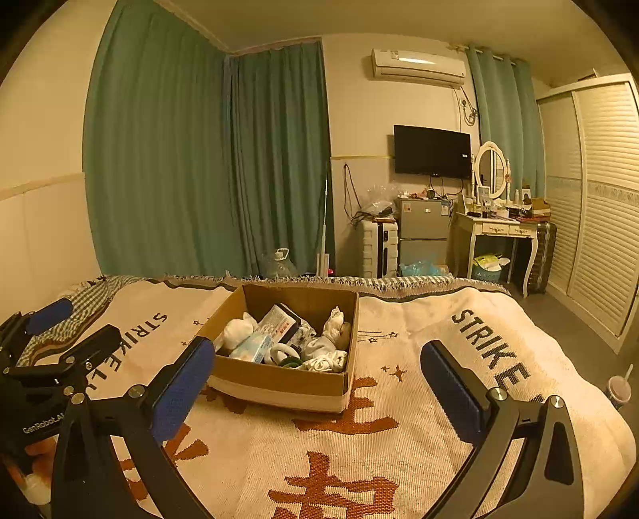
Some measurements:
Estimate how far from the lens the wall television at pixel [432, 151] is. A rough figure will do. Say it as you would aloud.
one hundred seventy-six centimetres

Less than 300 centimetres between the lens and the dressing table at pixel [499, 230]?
yes

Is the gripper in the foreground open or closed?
The gripper is open.

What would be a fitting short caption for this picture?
Robot grippers over a bedroom bed

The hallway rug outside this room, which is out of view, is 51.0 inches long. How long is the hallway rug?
The hallway rug is 51.0 inches long.

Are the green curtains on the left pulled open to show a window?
No, they are drawn shut.

